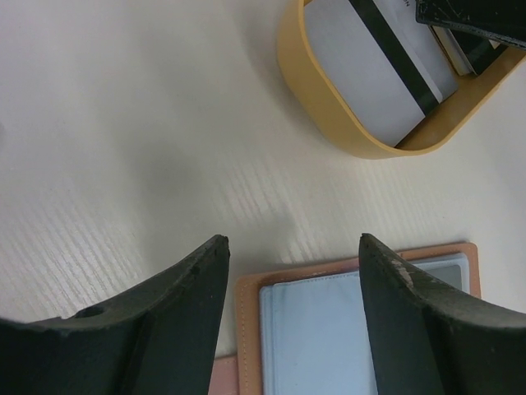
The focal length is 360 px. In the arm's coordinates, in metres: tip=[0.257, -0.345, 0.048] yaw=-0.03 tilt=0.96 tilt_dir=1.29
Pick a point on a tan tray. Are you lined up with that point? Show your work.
Tan tray: at (249, 284)
Going straight down, the gripper lands at: (268, 237)
Gap right in the image ≈ -0.011 m
Gap up in the image ≈ -0.022 m
Image right, in the arm's axes = (cos(yaw), sin(yaw)) = (cos(-0.03), sin(-0.03)) = (1.000, -0.030)
Image up, in the arm's axes = (-sin(yaw), cos(yaw)) = (0.030, 1.000)
Move = gap right × image right + gap up × image up = -0.011 × (1.000, -0.030) + (-0.022) × (0.030, 1.000) = (-0.012, -0.022) m
Goal = tip + move = (0.257, -0.345) + (-0.012, -0.022) = (0.245, -0.367) m
Length of the move = √((-0.012)² + (-0.022)²) = 0.025 m
Lined up (within 0.02 m)? 0.025 ≥ 0.02, so no
